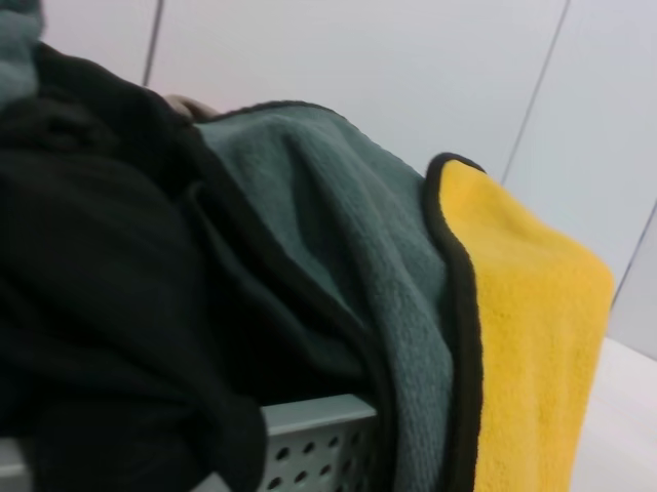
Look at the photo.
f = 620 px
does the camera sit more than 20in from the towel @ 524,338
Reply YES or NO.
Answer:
NO.
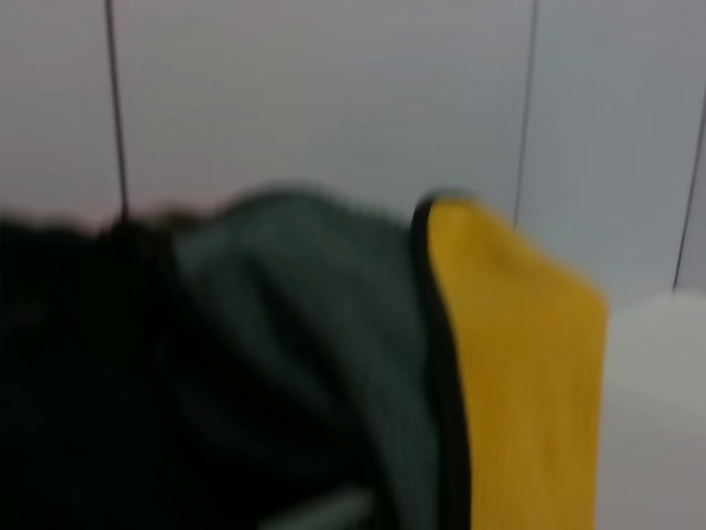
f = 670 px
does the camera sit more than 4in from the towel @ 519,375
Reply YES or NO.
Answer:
YES.
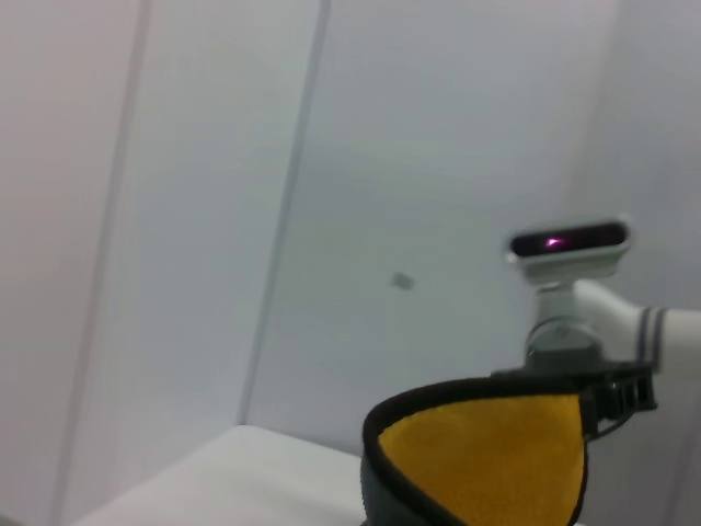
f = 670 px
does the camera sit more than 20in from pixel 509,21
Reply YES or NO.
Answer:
YES.
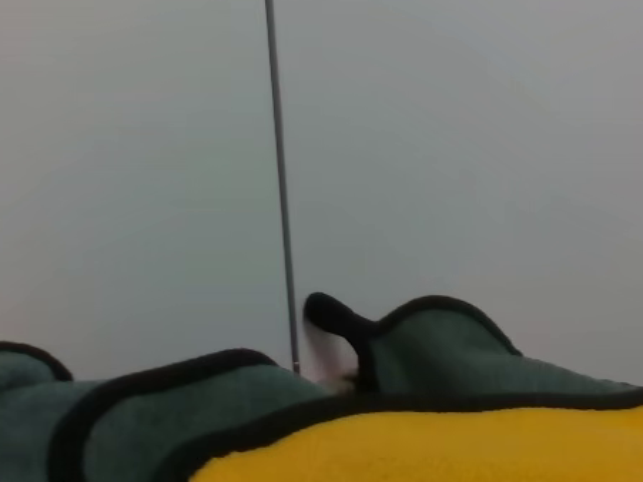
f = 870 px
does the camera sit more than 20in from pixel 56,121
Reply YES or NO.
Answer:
NO.
